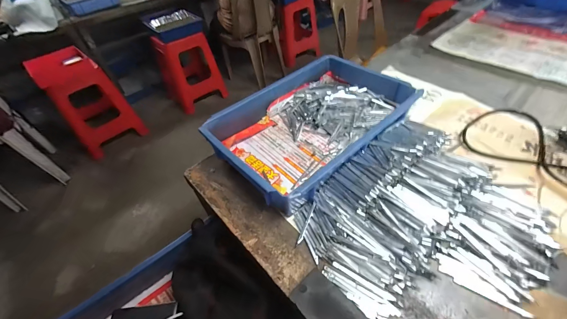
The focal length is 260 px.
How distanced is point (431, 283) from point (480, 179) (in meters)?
0.23

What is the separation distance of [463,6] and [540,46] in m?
0.43

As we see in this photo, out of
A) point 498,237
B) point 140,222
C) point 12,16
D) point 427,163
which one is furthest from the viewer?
point 12,16

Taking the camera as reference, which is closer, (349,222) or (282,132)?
(349,222)

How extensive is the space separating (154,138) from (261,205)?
144.2cm

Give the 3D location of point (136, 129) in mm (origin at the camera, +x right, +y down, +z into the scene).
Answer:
(-941, -192, 1642)

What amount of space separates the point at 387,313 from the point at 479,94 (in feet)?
2.10

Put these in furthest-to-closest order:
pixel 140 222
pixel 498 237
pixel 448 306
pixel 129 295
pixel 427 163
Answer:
pixel 140 222, pixel 129 295, pixel 427 163, pixel 498 237, pixel 448 306

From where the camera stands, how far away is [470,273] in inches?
14.74

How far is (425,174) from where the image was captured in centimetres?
45.9

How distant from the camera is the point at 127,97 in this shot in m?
2.01

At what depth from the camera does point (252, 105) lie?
24.30 inches

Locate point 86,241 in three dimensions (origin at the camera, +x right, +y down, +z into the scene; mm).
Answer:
(-893, 372, 1159)

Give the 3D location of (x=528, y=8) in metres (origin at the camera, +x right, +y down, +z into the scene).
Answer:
(1.079, -0.664, 1.127)

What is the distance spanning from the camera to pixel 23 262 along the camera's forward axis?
1.19 metres

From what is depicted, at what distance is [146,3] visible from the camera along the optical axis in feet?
6.04

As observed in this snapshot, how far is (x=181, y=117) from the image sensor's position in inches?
71.09

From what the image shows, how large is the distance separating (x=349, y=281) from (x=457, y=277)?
0.16 meters

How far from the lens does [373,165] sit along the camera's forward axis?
47.6 cm

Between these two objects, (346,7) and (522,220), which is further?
(346,7)

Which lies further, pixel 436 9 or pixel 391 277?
pixel 436 9

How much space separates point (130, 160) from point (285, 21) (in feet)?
5.20

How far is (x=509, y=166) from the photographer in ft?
1.63
